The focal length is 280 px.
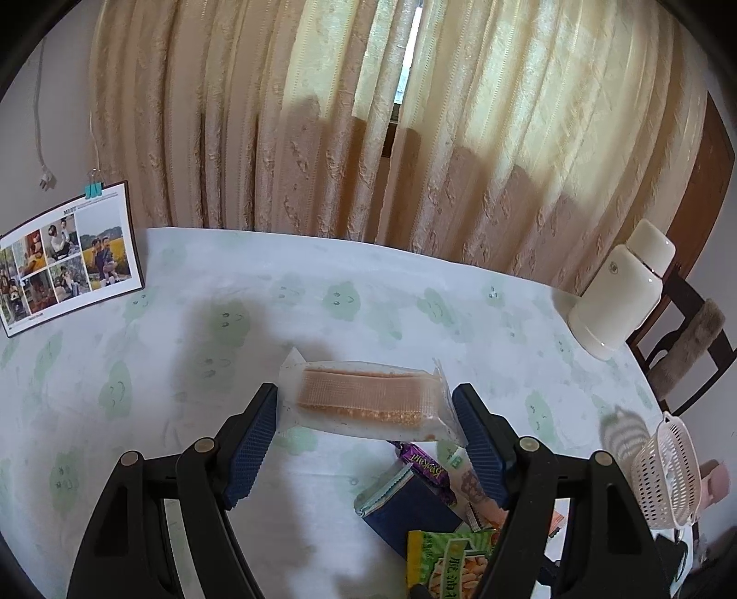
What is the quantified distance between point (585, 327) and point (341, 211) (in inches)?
27.33

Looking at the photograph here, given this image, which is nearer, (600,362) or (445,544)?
(445,544)

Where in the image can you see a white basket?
(663, 470)

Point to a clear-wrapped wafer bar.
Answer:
(369, 406)

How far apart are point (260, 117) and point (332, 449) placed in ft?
2.426

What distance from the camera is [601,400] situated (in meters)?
0.305

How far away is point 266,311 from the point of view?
30.9cm

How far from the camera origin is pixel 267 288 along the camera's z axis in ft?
1.101

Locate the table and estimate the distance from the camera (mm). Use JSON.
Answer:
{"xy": [138, 415], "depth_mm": 184}

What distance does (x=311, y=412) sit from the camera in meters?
0.103

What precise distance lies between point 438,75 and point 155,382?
2.679 ft

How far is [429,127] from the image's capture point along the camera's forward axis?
60.6 cm

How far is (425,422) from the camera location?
0.313ft

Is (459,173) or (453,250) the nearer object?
(459,173)

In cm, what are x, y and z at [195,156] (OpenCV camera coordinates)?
(-49.8, -45.1, 61.9)

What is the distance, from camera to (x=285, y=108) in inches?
23.23

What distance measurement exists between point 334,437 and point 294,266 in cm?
23.2

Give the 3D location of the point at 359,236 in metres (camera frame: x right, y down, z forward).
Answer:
(-0.024, -0.230, 0.839)

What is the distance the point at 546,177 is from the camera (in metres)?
0.704
